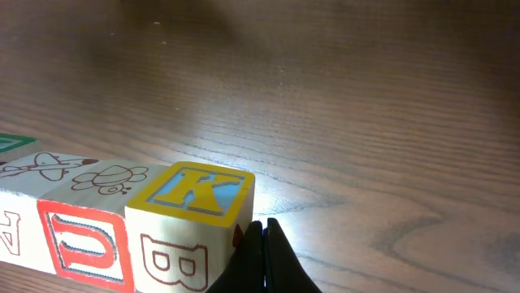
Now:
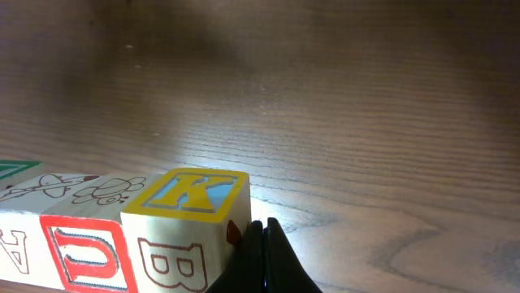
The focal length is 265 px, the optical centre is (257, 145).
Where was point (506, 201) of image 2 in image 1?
[511, 194]
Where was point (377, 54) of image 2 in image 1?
[394, 43]
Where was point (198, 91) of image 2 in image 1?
[219, 70]
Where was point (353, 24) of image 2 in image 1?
[373, 13]
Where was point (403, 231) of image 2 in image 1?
[407, 217]
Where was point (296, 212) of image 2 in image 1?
[304, 191]
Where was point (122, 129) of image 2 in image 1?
[145, 101]
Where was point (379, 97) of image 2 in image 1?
[392, 84]
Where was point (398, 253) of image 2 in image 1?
[401, 238]
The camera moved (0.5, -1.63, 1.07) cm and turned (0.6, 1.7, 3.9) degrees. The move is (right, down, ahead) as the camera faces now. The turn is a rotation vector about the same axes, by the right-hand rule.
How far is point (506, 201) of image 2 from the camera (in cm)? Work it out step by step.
Same point in image 1: (511, 194)
Lens distortion: small
With the camera's turn undone = (511, 194) rotated by (-0.6, -1.7, -3.9) degrees = (499, 179)
Shift in y = 179 - 201 = -22 px
Pixels from centre = 179 - 145 = 34 px
Depth = (focal length * move down - pixels from centre * move ahead) / shift = (265 * (-1.63) - 34 * 1.07) / (-22) = (-431.95 - 36.38) / (-22) = -468.33 / (-22) = 21.3 cm
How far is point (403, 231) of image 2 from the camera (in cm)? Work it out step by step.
Same point in image 1: (407, 217)
Lens distortion: small
With the camera's turn undone = (407, 217) rotated by (-0.6, -1.7, -3.9) degrees = (402, 209)
Shift in y = 209 - 231 = -22 px
Pixels from centre = 209 - 145 = 64 px
Depth = (focal length * move down - pixels from centre * move ahead) / shift = (265 * (-1.63) - 64 * 1.07) / (-22) = (-431.95 - 68.48) / (-22) = -500.43 / (-22) = 22.7 cm
